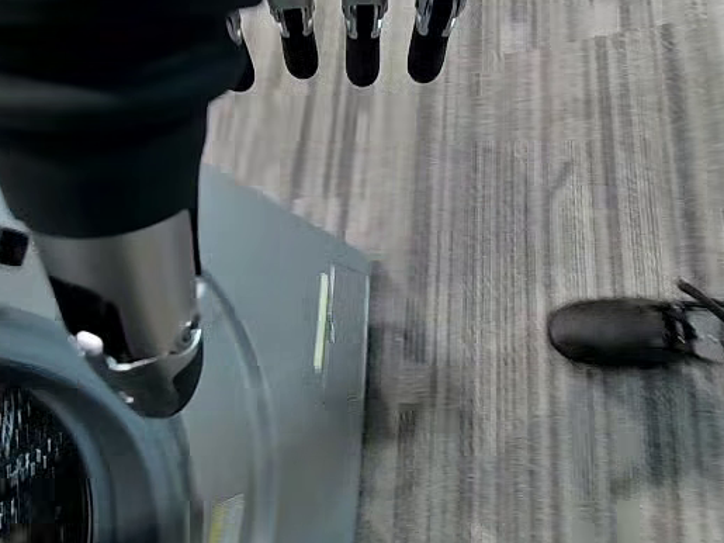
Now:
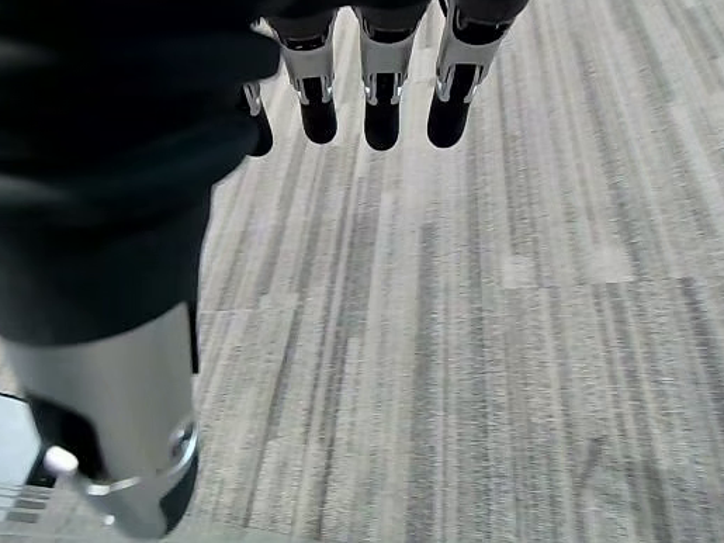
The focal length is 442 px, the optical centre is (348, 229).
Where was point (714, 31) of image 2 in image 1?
out of view
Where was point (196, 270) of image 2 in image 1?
on the gripper
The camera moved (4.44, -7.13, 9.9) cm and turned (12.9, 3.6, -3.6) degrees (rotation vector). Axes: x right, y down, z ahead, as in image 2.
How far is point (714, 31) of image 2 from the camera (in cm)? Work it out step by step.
Same point in image 1: out of view, so can't triangulate
Depth by eye ≈ 62.5 cm
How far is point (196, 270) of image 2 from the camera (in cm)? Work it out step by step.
Same point in image 1: it moves with the camera, so can't triangulate
Depth by eye ≈ 6.6 cm
